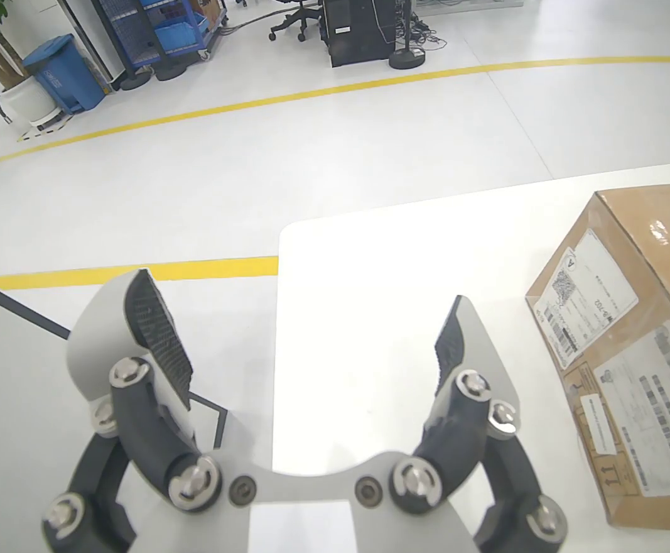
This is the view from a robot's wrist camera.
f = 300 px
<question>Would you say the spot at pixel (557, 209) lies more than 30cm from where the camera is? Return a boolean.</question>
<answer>true</answer>
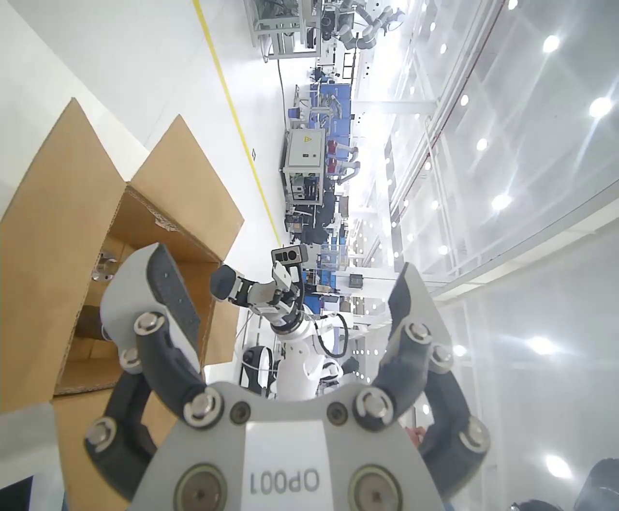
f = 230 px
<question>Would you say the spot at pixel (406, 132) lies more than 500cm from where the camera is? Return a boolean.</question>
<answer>true</answer>
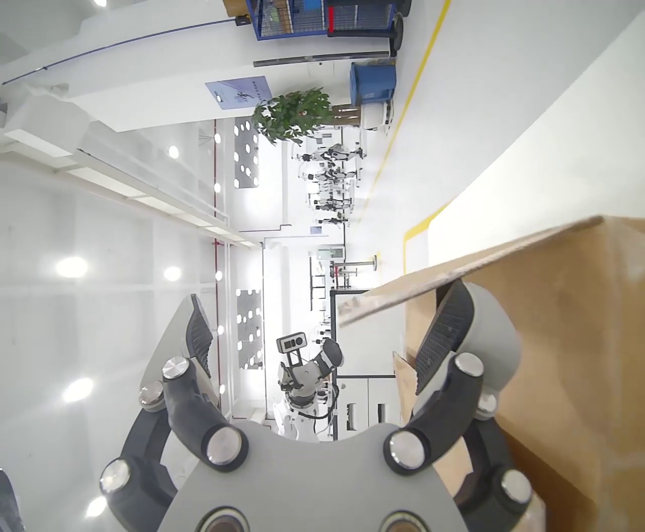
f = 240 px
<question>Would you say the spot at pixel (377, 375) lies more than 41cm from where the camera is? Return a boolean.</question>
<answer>true</answer>
